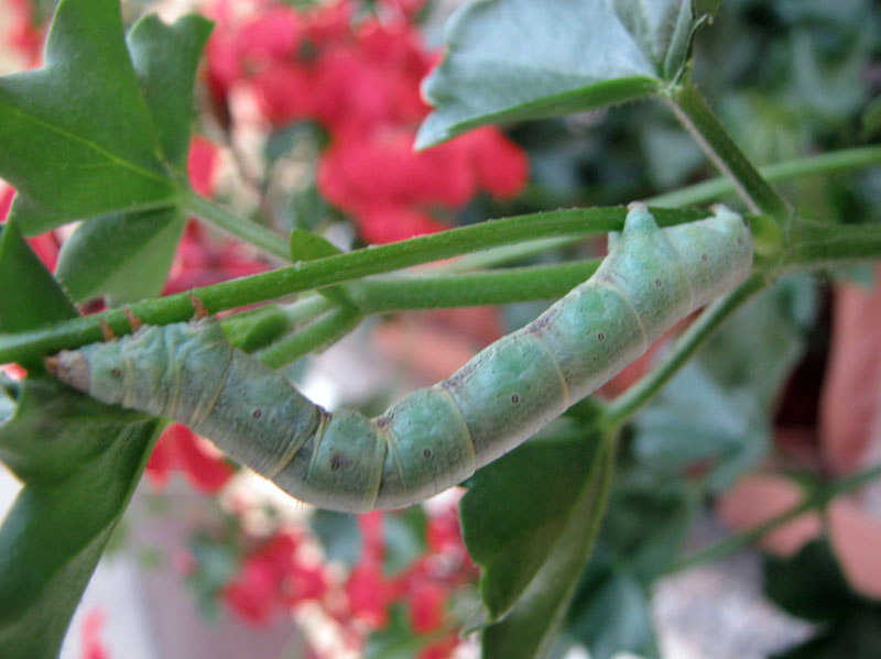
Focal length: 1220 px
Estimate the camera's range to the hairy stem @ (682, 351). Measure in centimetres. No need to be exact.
7 cm
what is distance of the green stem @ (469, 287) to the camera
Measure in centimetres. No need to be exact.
7 cm
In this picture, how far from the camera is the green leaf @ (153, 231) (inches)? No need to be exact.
3 in
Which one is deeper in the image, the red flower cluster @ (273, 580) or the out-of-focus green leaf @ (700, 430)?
the red flower cluster
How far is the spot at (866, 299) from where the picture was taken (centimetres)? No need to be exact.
13 cm
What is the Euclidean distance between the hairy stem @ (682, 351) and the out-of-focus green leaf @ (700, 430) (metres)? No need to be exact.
0.06 m
